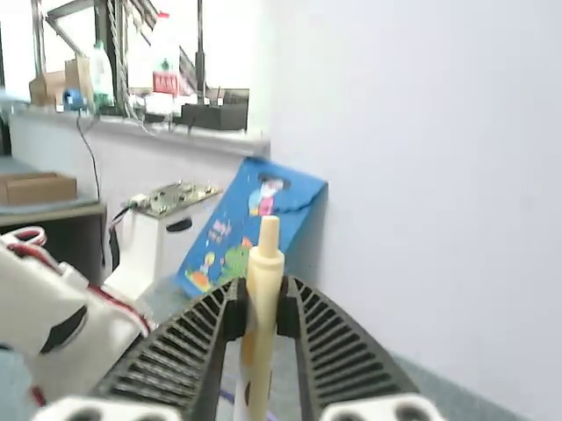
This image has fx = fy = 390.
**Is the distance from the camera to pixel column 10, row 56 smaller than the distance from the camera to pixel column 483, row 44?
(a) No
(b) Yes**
a

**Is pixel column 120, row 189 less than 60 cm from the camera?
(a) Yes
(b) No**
b

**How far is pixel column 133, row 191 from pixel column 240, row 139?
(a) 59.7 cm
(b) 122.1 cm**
a

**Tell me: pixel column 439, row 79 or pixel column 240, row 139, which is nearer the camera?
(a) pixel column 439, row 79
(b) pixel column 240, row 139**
a

